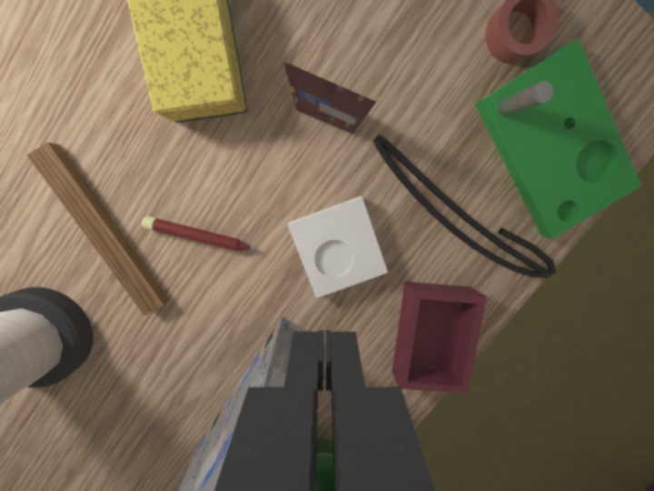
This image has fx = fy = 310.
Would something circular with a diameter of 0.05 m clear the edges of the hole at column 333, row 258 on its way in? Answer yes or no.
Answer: no
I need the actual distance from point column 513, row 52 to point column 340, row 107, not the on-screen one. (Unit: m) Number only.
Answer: 0.16
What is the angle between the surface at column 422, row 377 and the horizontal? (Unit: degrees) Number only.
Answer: 90
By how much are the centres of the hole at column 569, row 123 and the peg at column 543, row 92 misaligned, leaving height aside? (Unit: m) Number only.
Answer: 0.06
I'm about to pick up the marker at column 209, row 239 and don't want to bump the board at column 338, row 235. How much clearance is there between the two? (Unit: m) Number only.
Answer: 0.04
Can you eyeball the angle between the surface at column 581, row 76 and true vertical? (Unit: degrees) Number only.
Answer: 90
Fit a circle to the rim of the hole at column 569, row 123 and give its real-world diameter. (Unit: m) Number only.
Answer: 0.01
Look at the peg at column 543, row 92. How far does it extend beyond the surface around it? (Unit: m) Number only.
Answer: 0.04
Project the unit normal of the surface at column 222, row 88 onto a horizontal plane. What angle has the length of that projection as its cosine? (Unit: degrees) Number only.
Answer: 90
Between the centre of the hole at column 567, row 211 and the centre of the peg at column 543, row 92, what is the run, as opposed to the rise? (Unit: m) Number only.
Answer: 0.11
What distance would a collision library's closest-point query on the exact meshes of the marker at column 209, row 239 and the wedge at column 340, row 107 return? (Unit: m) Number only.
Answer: 0.12
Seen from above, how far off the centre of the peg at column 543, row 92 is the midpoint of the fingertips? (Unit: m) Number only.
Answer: 0.20
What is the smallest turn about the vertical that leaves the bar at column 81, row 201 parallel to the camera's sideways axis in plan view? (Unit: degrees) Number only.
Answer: 60
